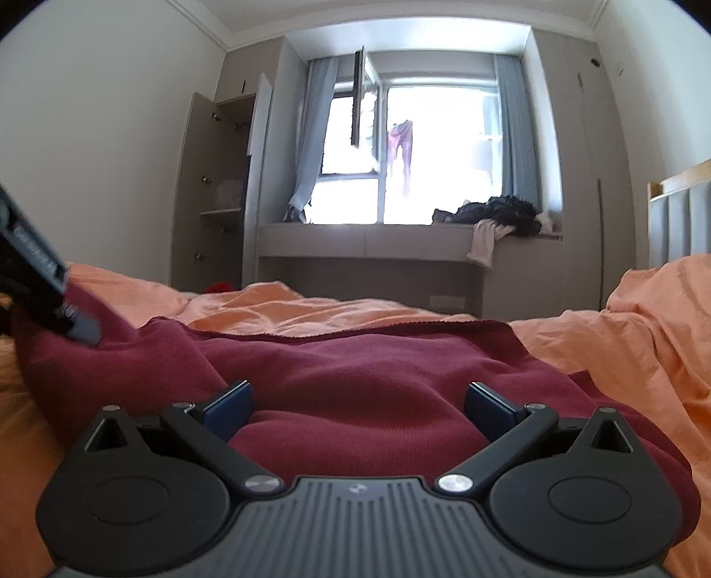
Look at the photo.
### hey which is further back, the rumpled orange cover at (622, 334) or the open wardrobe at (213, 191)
the open wardrobe

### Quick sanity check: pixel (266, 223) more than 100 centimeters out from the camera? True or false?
true

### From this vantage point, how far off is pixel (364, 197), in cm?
248.2 centimeters

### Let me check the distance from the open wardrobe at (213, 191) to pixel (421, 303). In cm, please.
172.9 centimeters

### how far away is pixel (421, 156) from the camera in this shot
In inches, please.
98.4 inches

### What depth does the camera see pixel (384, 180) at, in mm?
2415 millimeters

